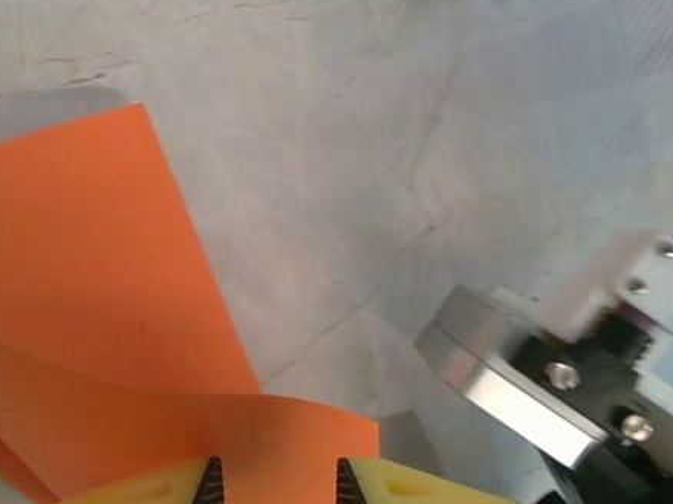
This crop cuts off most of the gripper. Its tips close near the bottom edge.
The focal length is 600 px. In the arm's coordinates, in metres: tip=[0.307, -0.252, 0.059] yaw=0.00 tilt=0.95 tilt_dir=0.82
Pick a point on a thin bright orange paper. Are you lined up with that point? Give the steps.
Thin bright orange paper: pixel (19, 289)
Where the gripper would land if lowered vertically: (135, 460)
Error right in the picture ≈ -0.027 m
Error up in the picture ≈ 0.033 m
Picture right, in the arm's axes = (cos(yaw), sin(yaw)) = (cos(0.00), sin(0.00)) = (1.000, 0.000)
Picture up, in the arm's axes = (-sin(yaw), cos(yaw)) = (0.000, 1.000)
Move = error right · picture right + error up · picture up = -0.027 · (1.000, 0.000) + 0.033 · (0.000, 1.000) = (-0.027, 0.033) m
New position = tip + move = (0.307, -0.252) + (-0.027, 0.033) = (0.280, -0.219) m
Length of the move = √((-0.027)² + 0.033²) = 0.043 m
Lined up (within 0.02 m)? 0.043 ≥ 0.02, so no
